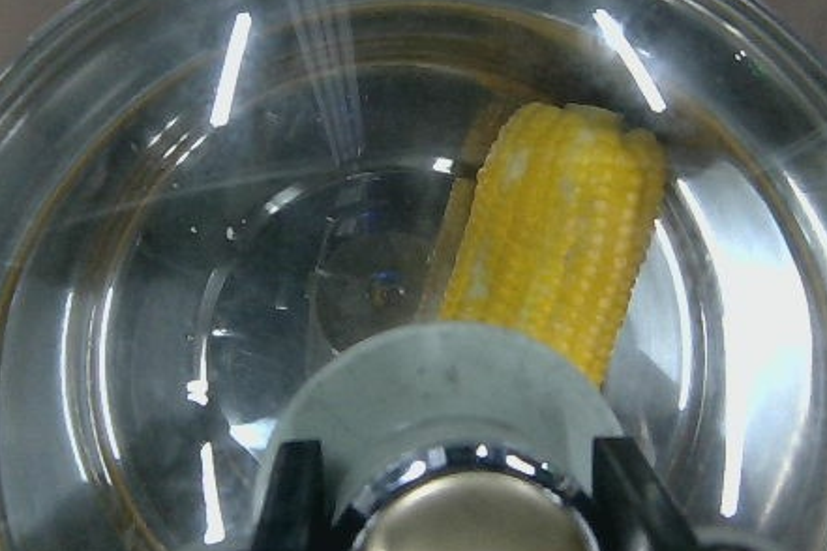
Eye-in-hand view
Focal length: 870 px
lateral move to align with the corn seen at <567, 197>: 4 centimeters right
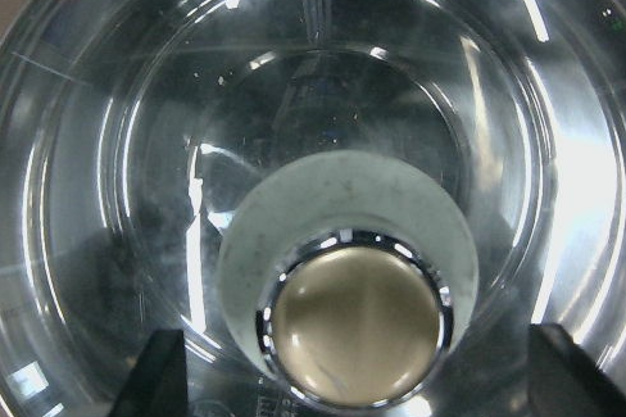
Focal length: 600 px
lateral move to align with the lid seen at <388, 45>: 2 centimeters right
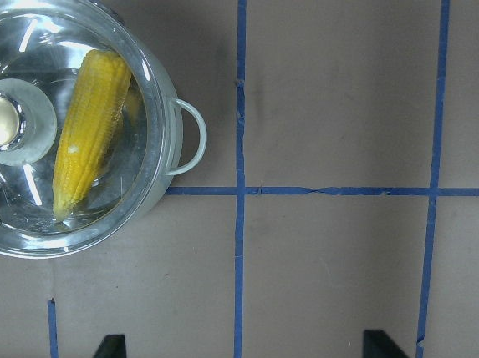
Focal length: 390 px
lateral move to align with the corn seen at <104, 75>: 12 centimeters left
